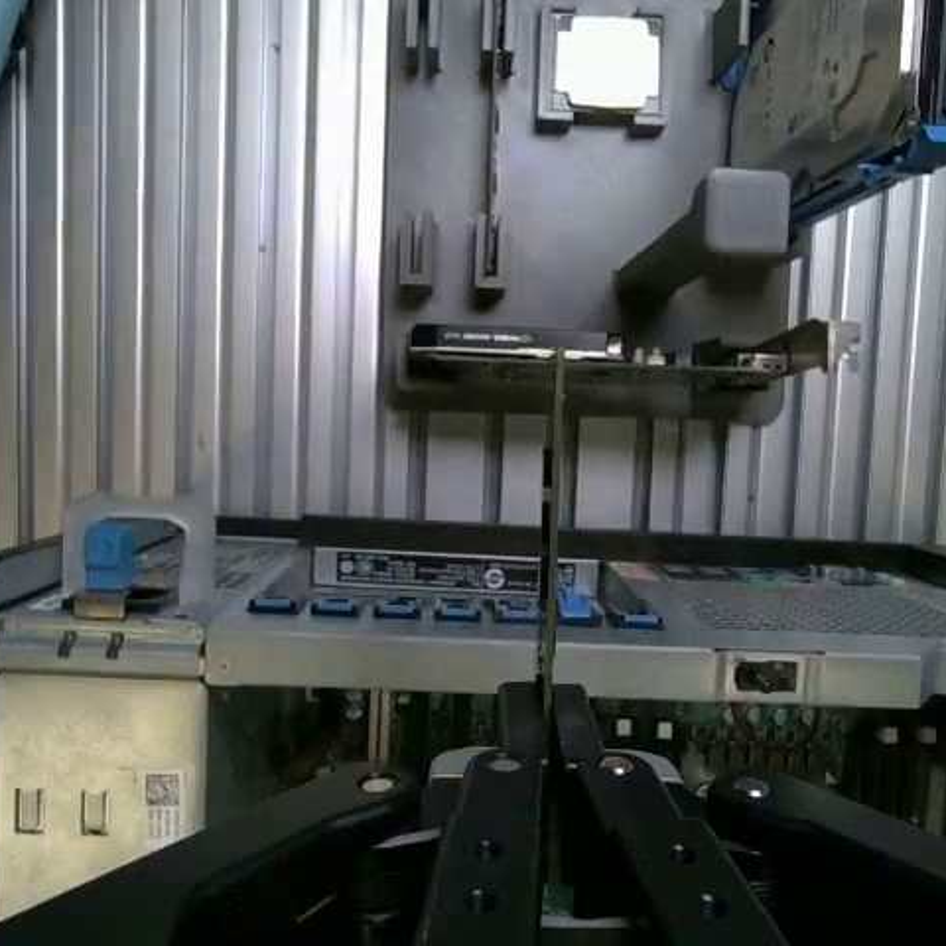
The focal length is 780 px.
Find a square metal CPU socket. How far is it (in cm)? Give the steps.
Pixel: (600, 69)
Edges: (539, 69), (663, 72)
Size in pixels = sqrt((663 - 539)**2 + (72 - 69)**2) = 124 px
Actual size ~ 6.0 cm
Distance from the camera = focal length * actual size / size in pixels = 780 * 6.0 / 124 = 37.7 cm
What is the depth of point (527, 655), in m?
0.237
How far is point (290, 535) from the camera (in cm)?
39.6
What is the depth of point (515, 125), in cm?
38.3
